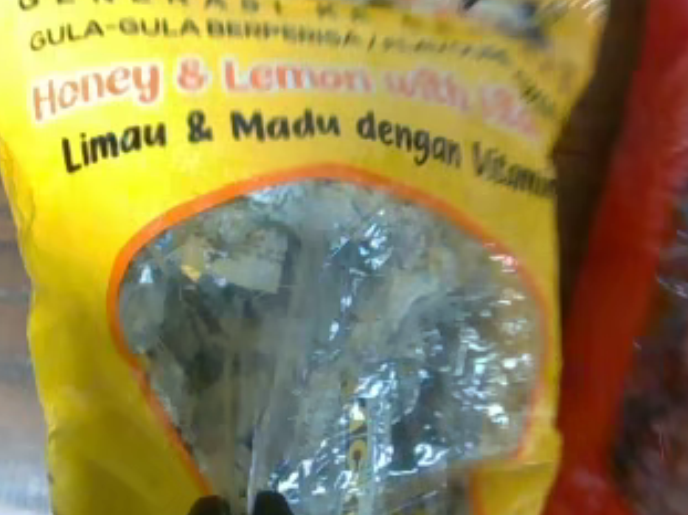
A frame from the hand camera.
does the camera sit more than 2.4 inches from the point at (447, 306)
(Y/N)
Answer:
Y
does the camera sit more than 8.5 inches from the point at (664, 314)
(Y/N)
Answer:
N
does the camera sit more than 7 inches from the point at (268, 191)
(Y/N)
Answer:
N
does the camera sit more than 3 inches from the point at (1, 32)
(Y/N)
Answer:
Y
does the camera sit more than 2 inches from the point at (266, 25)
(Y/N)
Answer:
Y
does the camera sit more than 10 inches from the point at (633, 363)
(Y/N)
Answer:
N
